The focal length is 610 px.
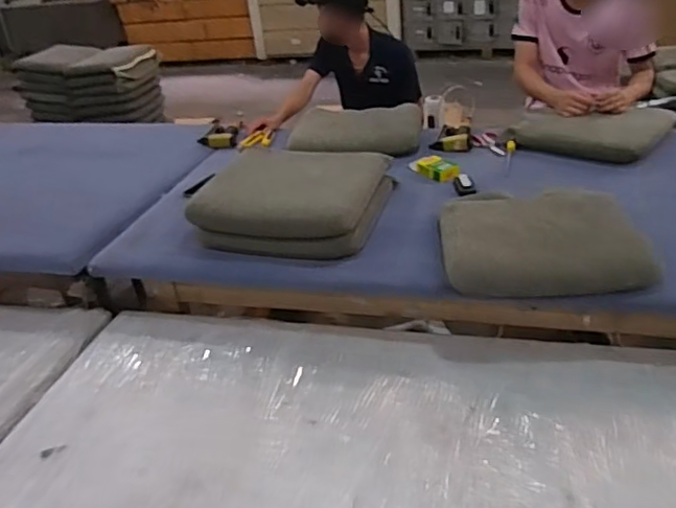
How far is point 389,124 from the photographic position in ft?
6.816

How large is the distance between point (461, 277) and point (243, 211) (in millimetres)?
566

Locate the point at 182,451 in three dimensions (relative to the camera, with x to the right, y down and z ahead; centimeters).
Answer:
(-30.1, 38.2, 119.0)

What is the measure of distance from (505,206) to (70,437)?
1.091 meters

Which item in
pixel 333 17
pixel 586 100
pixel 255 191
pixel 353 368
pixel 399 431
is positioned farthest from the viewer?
pixel 333 17

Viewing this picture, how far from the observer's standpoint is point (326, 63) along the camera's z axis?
98.33 inches

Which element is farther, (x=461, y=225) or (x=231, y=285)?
(x=231, y=285)

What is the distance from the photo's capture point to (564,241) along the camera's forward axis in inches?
49.27

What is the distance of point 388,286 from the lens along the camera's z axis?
140.4cm

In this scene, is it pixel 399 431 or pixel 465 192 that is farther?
pixel 465 192

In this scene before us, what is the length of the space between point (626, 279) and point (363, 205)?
67.9cm

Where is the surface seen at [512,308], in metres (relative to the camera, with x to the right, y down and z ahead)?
(0.400, 0.126, 1.382)

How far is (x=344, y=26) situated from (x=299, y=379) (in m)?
1.573

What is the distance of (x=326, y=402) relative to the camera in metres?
1.269

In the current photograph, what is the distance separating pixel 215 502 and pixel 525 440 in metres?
0.568

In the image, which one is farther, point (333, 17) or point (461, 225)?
point (333, 17)

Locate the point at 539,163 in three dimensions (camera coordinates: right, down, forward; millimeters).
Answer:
(620, -278, 1848)

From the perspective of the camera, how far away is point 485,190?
1.672 metres

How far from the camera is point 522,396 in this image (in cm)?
120.2

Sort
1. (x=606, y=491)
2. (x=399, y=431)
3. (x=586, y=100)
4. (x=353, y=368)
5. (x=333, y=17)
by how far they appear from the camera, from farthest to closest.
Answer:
(x=333, y=17), (x=586, y=100), (x=353, y=368), (x=399, y=431), (x=606, y=491)

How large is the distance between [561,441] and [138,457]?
31.62 inches

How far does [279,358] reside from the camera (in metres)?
1.379

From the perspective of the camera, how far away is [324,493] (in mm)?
1075
